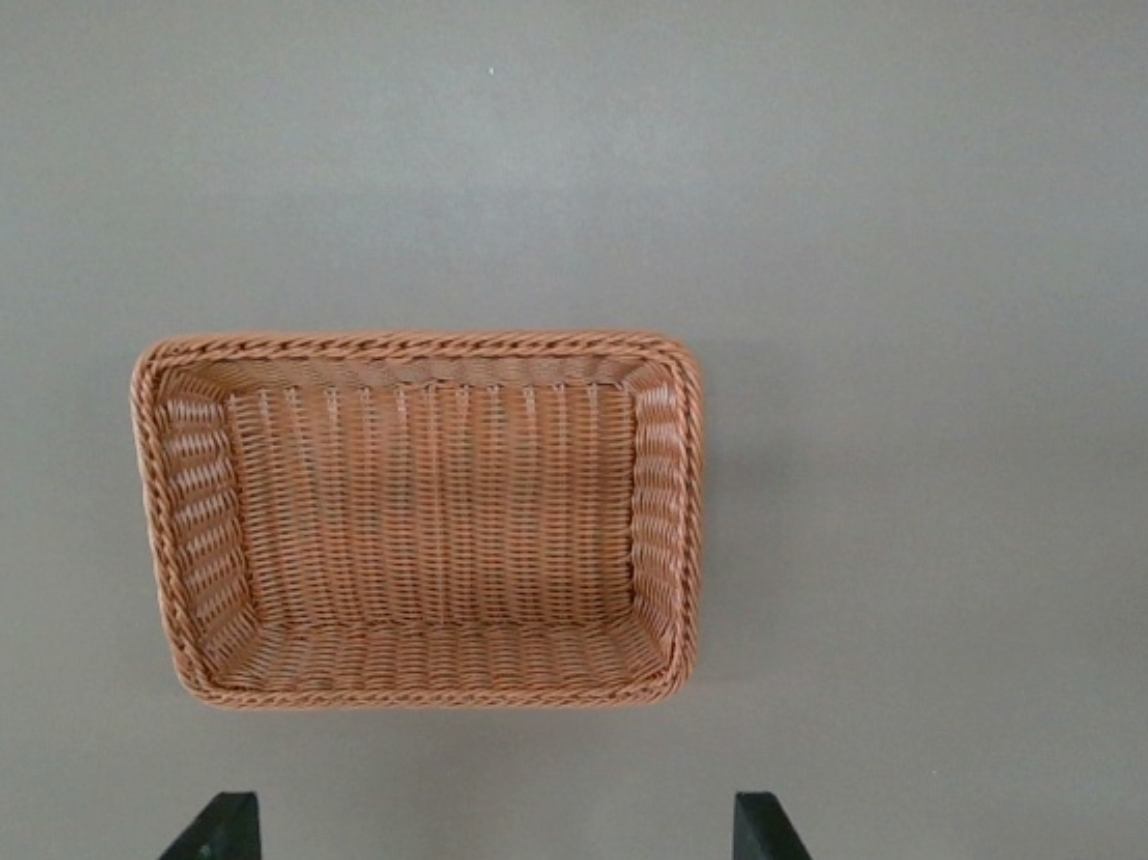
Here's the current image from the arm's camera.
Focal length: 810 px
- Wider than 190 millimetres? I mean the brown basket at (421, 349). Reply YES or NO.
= YES.
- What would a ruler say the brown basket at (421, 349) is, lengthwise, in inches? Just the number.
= 13.5
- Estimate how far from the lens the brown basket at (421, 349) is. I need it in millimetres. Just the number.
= 474
